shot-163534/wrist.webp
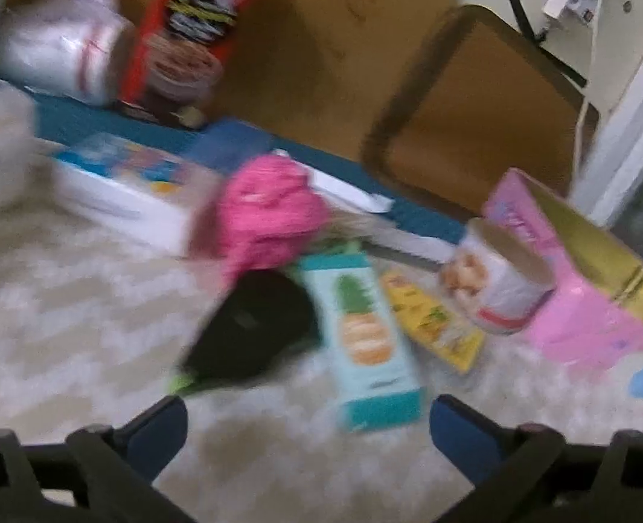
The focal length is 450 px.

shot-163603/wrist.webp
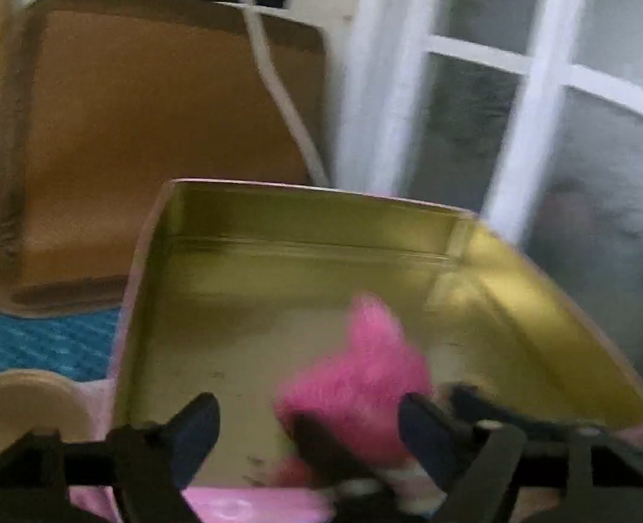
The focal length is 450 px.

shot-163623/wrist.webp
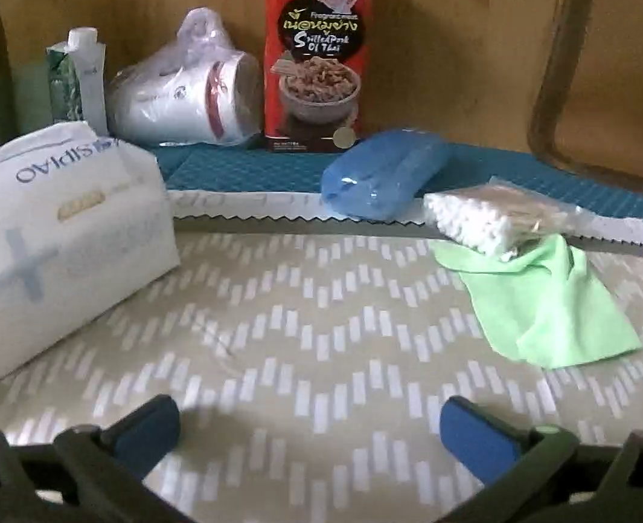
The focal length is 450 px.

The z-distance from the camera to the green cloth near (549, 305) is 18 centimetres.
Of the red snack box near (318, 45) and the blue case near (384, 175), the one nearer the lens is the blue case.
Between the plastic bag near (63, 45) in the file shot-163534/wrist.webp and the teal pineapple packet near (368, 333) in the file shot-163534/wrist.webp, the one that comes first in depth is the teal pineapple packet.
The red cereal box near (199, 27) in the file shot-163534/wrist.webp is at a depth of 34 centimetres.
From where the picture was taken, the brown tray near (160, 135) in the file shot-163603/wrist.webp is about 39 centimetres away.
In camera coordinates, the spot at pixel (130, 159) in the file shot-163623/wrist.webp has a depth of 17 centimetres.
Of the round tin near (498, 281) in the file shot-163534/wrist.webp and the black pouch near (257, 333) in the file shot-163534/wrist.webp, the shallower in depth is the black pouch.
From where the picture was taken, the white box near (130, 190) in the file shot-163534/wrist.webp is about 22 centimetres away.
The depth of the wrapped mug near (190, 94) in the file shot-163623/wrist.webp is 35 centimetres.
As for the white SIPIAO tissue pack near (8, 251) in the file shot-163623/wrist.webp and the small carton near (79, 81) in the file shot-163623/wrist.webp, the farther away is the small carton.
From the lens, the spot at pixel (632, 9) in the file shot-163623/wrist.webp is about 36 centimetres away.
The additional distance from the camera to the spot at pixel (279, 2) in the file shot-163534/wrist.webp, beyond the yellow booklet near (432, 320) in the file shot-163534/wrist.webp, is 17 centimetres.
